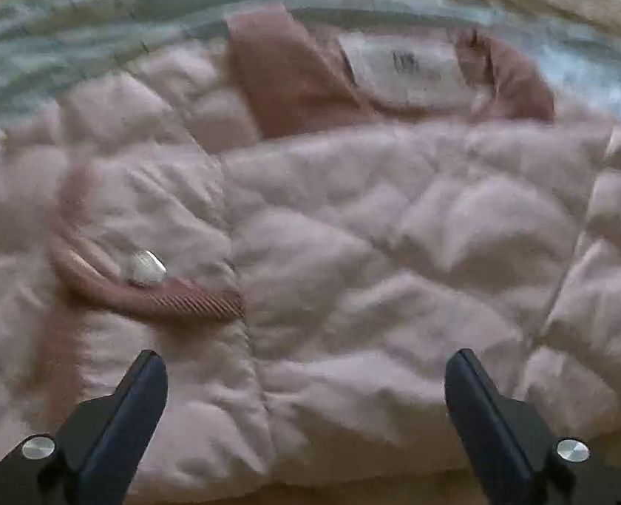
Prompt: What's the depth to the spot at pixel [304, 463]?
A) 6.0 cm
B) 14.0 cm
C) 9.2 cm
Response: B)

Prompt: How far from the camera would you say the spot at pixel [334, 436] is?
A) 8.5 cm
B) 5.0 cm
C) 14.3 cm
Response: C)

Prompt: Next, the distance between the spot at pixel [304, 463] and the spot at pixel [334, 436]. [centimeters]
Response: 1.4 cm

